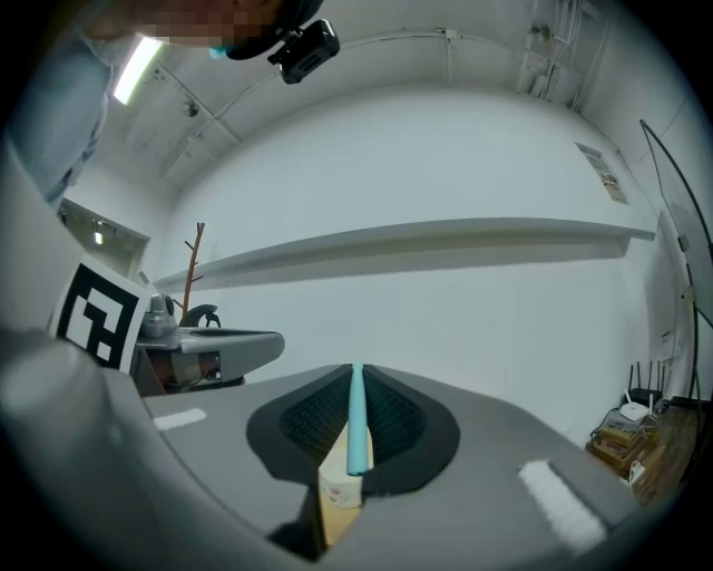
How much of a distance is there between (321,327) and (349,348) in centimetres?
16.4

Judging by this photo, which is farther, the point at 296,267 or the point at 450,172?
the point at 296,267

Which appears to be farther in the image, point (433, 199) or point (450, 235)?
point (450, 235)

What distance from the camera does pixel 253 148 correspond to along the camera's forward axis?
3.973 ft

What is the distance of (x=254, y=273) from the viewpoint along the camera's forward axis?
0.962 meters

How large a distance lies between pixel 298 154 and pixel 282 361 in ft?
4.189

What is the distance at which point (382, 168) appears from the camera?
0.708 metres

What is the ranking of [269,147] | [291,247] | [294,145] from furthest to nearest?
[269,147], [294,145], [291,247]

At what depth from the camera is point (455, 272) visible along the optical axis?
655 millimetres

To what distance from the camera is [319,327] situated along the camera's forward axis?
2.494 feet

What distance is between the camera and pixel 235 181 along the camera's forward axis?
1.113m

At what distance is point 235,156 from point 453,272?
88.75 inches

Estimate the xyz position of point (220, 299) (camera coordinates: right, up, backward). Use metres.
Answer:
(-0.997, -0.118, -1.018)

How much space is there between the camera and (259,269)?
0.959m

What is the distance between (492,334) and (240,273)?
1438 mm

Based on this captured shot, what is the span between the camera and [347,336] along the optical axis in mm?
715

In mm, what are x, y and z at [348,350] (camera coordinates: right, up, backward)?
(-42, -293, -698)
